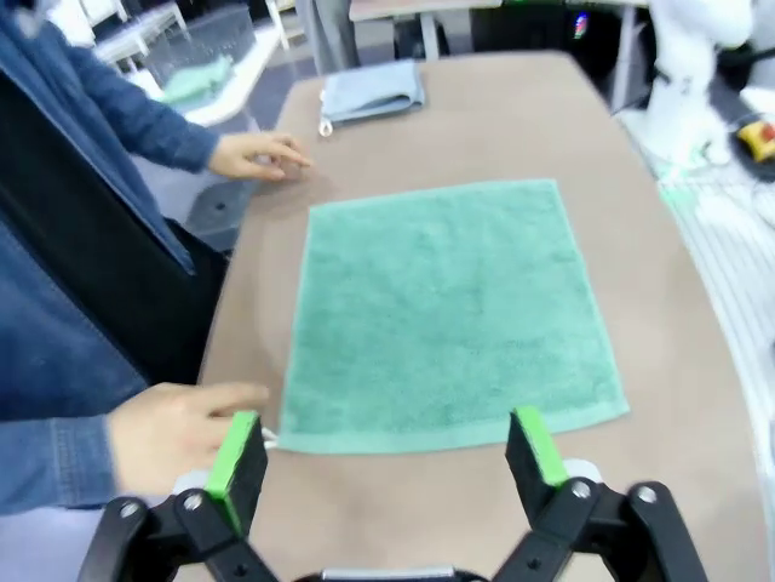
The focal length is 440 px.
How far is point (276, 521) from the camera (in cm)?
37.0
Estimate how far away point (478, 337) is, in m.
0.445
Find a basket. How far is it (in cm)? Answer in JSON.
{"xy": [219, 33], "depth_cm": 98.4}
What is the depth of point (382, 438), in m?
0.402
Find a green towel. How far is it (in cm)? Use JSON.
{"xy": [448, 314], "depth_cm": 46.6}
